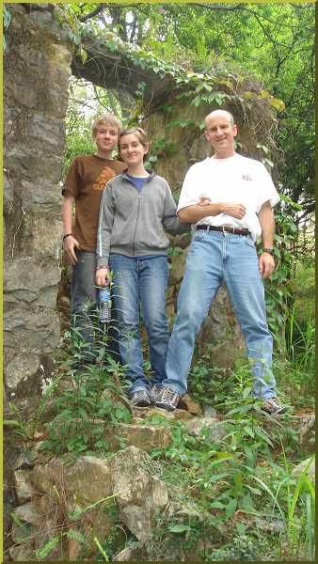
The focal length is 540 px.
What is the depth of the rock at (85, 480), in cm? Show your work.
Edges: (86, 456), (86, 504)
Real size ≈ 24.2 cm
Apparent size = 504 − 456 = 48 px
Distance from the camera = focal length × real size / apparent size = 540 × 24.2 / 48 = 272.2 cm
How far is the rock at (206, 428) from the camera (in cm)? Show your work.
Edges: (183, 424), (225, 435)
Real size ≈ 24.3 cm
Apparent size = √((225 − 183)² + (435 − 424)²) = 43 px
Distance from the camera = focal length × real size / apparent size = 540 × 24.3 / 43 = 305.2 cm
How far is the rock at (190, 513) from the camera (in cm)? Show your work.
Edges: (175, 510), (203, 514)
Real size ≈ 12.5 cm
Apparent size = √((203 − 175)² + (514 − 510)²) = 28 px
Distance from the camera = focal length × real size / apparent size = 540 × 12.5 / 28 = 241.1 cm
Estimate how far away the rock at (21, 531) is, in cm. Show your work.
Edges: (11, 532), (35, 532)
Real size ≈ 12.2 cm
Apparent size = 35 − 11 = 24 px
Distance from the camera = focal length × real size / apparent size = 540 × 12.2 / 24 = 274.5 cm
